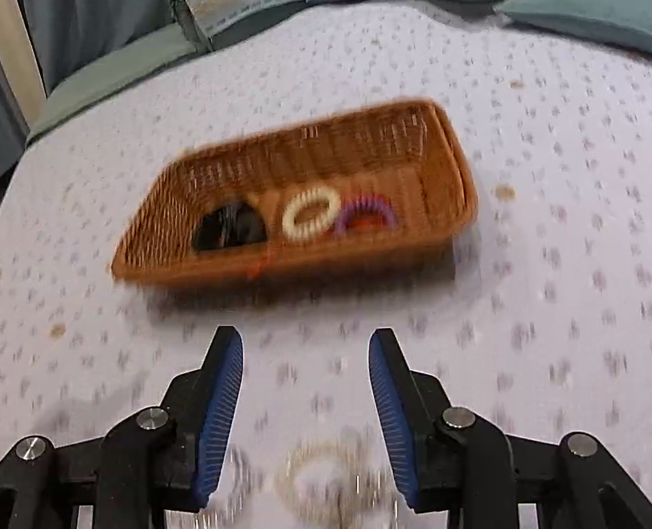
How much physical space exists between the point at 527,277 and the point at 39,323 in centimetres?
45.0

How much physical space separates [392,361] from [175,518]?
7.54 inches

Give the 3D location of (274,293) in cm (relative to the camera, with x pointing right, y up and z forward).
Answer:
(-4.1, -2.3, 33.4)

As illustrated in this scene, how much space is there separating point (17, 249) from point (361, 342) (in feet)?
1.71

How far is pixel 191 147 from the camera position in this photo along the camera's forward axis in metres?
0.58

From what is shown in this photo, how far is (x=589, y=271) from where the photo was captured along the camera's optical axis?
0.26 metres

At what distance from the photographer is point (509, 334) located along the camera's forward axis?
24.7 cm

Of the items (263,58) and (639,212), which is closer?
(639,212)

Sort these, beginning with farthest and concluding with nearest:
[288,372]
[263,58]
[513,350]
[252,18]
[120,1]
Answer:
1. [120,1]
2. [252,18]
3. [263,58]
4. [288,372]
5. [513,350]

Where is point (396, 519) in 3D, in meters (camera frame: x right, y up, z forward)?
(0.037, -0.131, 0.185)

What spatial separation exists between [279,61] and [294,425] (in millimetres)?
755

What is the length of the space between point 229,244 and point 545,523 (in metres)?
0.29

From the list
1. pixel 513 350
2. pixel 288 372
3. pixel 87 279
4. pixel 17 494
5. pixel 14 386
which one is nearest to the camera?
pixel 17 494

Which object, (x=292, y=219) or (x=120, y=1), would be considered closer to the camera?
(x=292, y=219)

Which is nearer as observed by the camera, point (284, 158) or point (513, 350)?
point (513, 350)

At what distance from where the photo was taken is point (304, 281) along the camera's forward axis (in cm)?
33.3

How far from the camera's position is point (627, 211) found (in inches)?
11.34

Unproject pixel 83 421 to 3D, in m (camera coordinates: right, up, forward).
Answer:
(-0.182, -0.124, 0.268)

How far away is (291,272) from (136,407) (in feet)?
0.50

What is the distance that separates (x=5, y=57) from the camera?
1.48m

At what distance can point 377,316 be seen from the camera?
0.29 metres

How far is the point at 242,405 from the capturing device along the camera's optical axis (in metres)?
0.26

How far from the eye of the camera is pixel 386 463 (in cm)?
21.1
